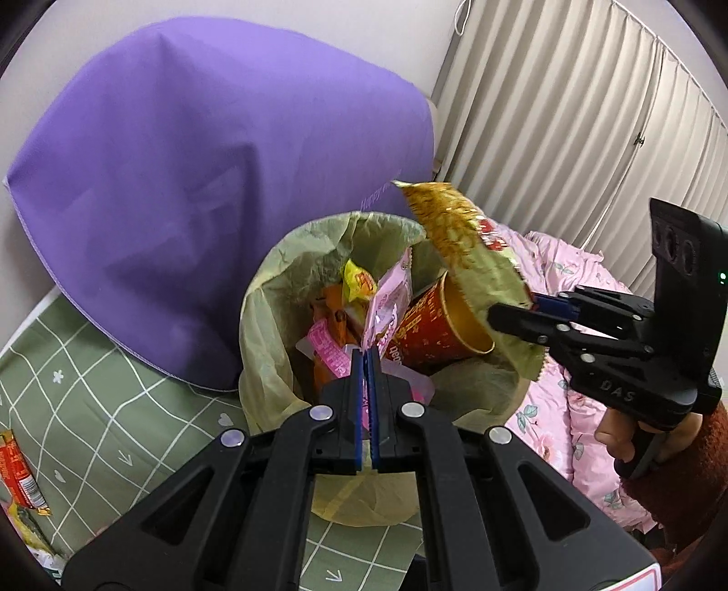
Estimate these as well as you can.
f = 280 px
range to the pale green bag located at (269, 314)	6.6 in
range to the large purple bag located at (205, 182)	7.3 in
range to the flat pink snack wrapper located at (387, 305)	6.2 in
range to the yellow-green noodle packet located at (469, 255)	6.2 in
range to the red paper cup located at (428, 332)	8.2 in
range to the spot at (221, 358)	10.0 in
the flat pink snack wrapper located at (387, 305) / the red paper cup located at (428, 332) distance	2.7 in
